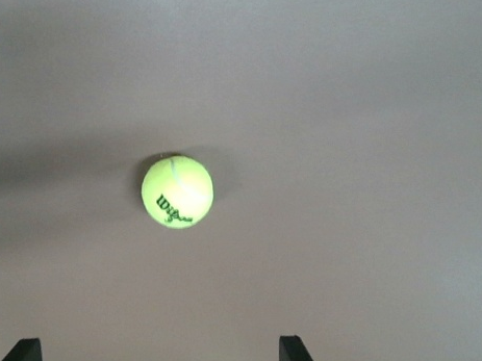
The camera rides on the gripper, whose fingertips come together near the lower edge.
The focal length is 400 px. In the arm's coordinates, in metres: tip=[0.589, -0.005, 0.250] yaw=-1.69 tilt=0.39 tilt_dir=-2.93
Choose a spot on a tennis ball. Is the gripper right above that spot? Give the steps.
Tennis ball: at (177, 187)
Spot straight below the gripper: (138, 137)
Error right in the image ≈ 0.030 m
Error up in the image ≈ -0.030 m
Image right, in the arm's axes = (cos(yaw), sin(yaw)) = (cos(-1.69), sin(-1.69)) = (-0.119, -0.993)
Image up, in the arm's axes = (-sin(yaw), cos(yaw)) = (0.993, -0.119)
Move = error right × image right + error up × image up = 0.030 × (-0.119, -0.993) + (-0.030) × (0.993, -0.119) = (-0.033, -0.026) m
New position = tip + move = (0.589, -0.005) + (-0.033, -0.026) = (0.556, -0.031) m
Distance to move = √((-0.033)² + (-0.026)²) = 0.042 m
Lined up (within 0.02 m)? 0.042 ≥ 0.02, so no
